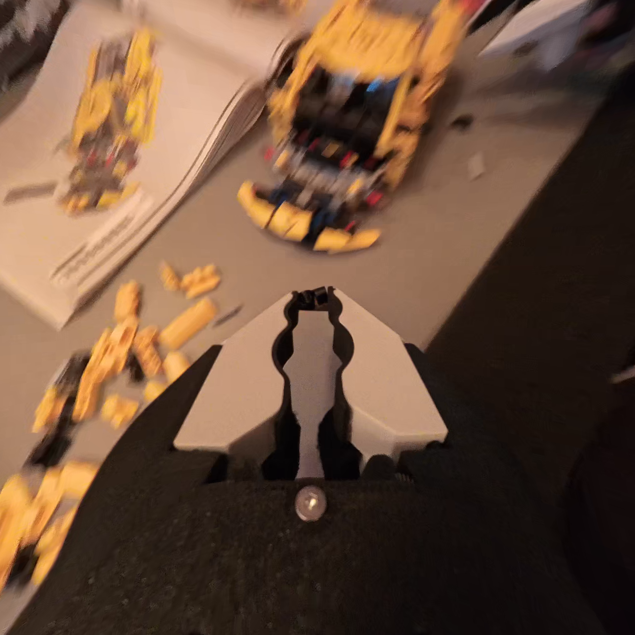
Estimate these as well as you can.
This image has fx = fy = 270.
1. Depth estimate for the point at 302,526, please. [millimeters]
47 millimeters
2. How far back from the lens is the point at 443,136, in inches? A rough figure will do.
10 inches
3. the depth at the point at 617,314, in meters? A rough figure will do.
0.18 meters
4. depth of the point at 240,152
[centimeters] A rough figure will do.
25 centimeters
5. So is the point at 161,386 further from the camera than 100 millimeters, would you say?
yep
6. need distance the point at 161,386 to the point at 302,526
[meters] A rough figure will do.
0.17 meters
